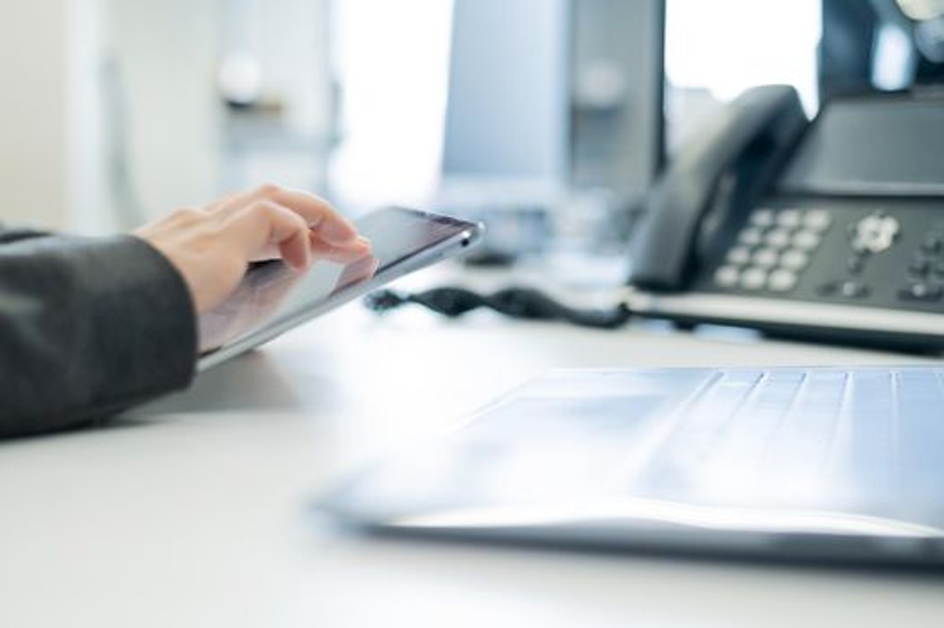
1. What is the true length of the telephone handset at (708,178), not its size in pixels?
20 centimetres.
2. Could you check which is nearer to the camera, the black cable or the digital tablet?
The digital tablet.
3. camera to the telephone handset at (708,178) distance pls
139 centimetres.
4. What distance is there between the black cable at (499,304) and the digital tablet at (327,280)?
35 centimetres.
